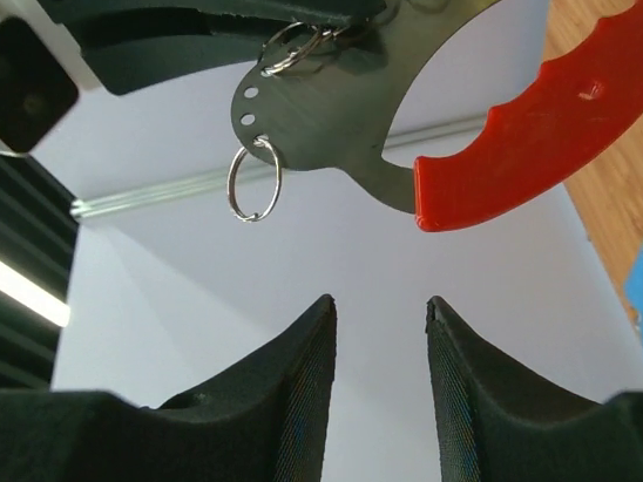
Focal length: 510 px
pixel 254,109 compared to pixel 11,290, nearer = pixel 254,109
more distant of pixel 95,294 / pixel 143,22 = pixel 95,294
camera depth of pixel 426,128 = 39 inches
